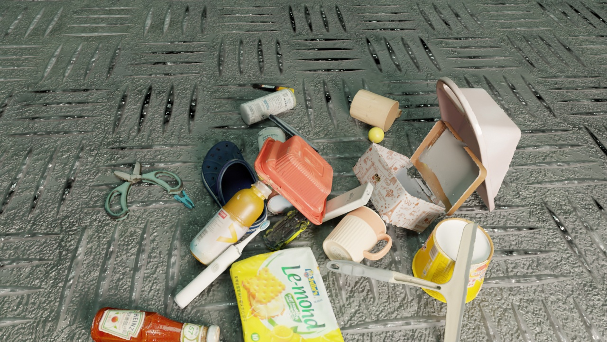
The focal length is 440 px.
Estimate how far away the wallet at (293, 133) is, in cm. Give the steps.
Edges: (269, 115), (318, 151)
Real size: about 15.0 cm
Size in pixels = sqrt((318 - 269)^2 + (151 - 115)^2) = 61 px
Depth = focal length * real size / size in pixels = 440 * 15.0 / 61 = 108.2 cm
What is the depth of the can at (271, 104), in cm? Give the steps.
Edges: (241, 116), (295, 96)
Real size: about 15.4 cm
Size in pixels = sqrt((295 - 241)^2 + (116 - 96)^2) = 58 px
Depth = focal length * real size / size in pixels = 440 * 15.4 / 58 = 116.8 cm
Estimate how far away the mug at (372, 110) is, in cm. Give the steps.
Edges: (354, 97), (399, 116)
Real size: about 13.2 cm
Size in pixels = sqrt((399 - 354)^2 + (116 - 97)^2) = 49 px
Depth = focal length * real size / size in pixels = 440 * 13.2 / 49 = 118.5 cm
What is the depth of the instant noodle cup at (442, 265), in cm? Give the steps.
Edges: (472, 222), (434, 298)
Real size: about 16.0 cm
Size in pixels = sqrt((472 - 434)^2 + (298 - 222)^2) = 85 px
Depth = focal length * real size / size in pixels = 440 * 16.0 / 85 = 82.8 cm
